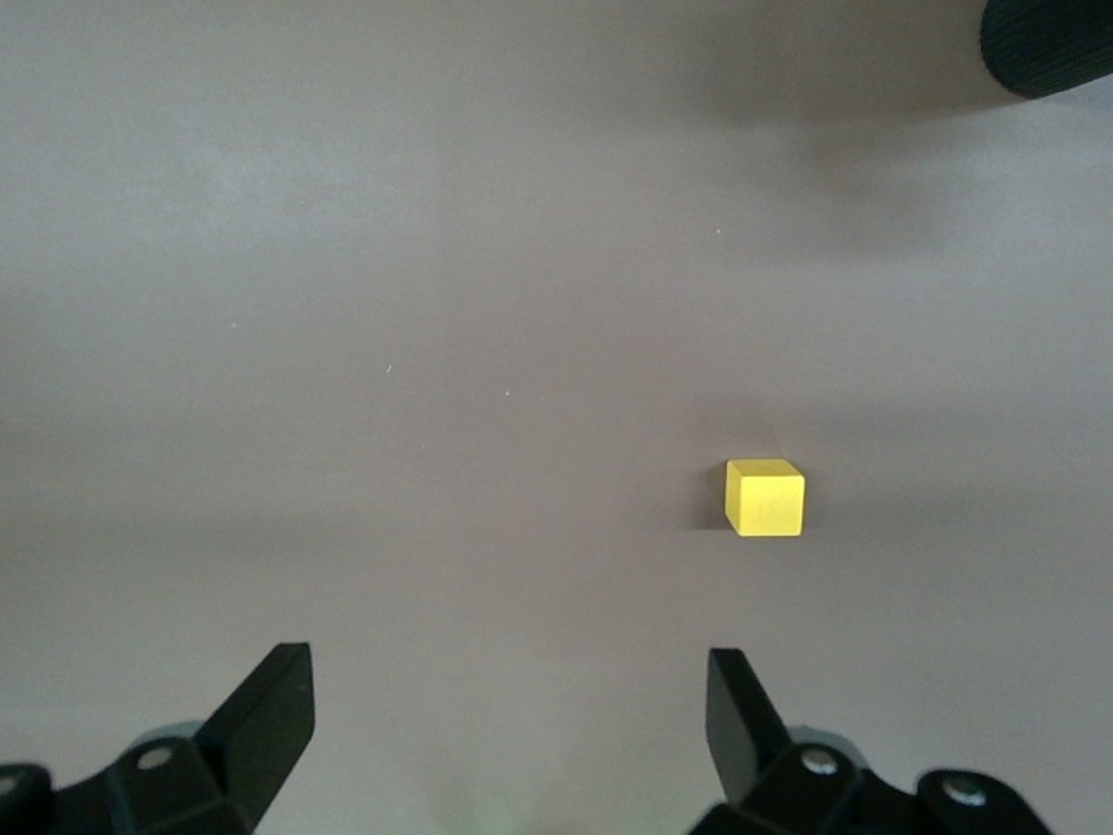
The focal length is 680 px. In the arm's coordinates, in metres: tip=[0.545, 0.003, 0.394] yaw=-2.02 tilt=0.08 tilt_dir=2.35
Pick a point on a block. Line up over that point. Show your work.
Block: at (762, 486)
Spot straight below the gripper: (556, 398)
Gap right in the picture ≈ 0.159 m
Gap up in the picture ≈ -0.062 m
Picture right, in the arm's axes = (cos(yaw), sin(yaw)) = (cos(-2.02), sin(-2.02)) = (-0.434, -0.901)
Picture up, in the arm's axes = (-sin(yaw), cos(yaw)) = (0.901, -0.434)
Move = gap right × picture right + gap up × picture up = 0.159 × (-0.434, -0.901) + (-0.062) × (0.901, -0.434) = (-0.125, -0.116) m
Goal = tip + move = (0.545, 0.003) + (-0.125, -0.116) = (0.420, -0.113) m
Distance to move = √((-0.125)² + (-0.116)²) = 0.171 m
Lined up already (within 0.02 m)? 0.171 ≥ 0.02, so no
